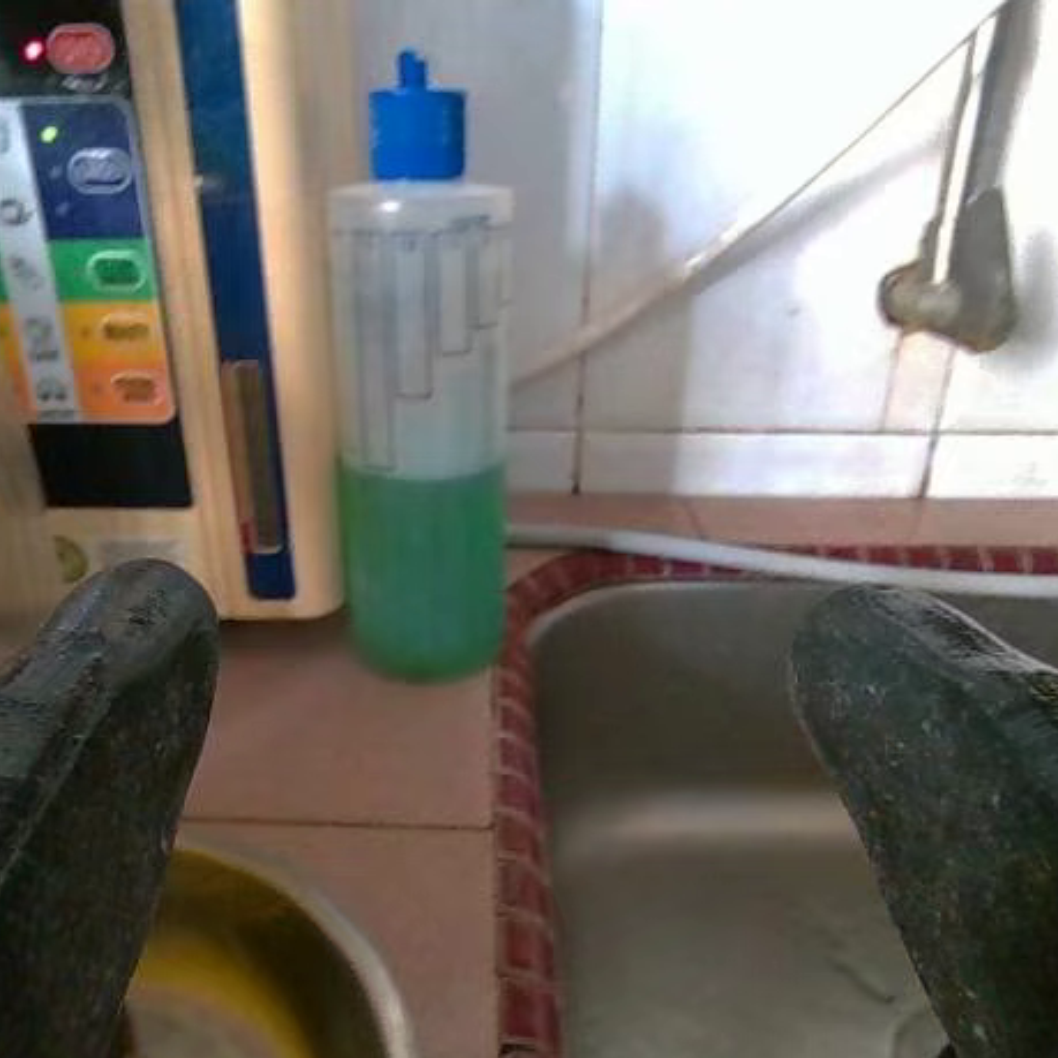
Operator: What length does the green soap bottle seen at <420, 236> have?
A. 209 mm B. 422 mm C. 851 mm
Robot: A.
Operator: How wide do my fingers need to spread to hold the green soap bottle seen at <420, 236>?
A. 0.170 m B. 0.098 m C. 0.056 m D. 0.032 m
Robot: C.
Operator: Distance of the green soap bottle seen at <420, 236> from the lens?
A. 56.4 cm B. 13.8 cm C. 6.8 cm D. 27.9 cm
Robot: D.
